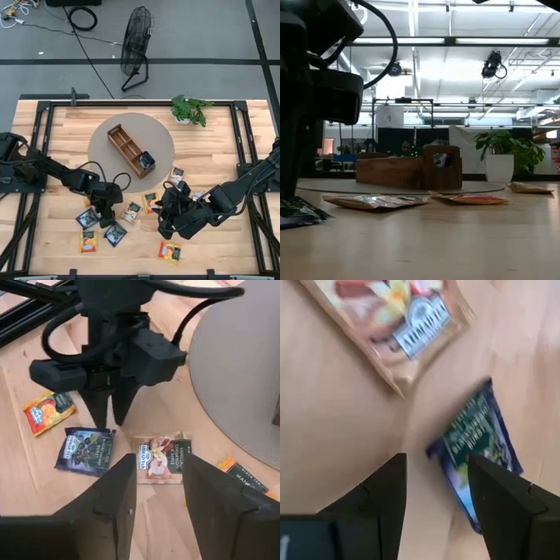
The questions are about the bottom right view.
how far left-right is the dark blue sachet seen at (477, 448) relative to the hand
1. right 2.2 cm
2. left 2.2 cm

1. right 2.2 cm

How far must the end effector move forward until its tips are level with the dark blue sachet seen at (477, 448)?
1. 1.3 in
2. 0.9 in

2. 0.9 in

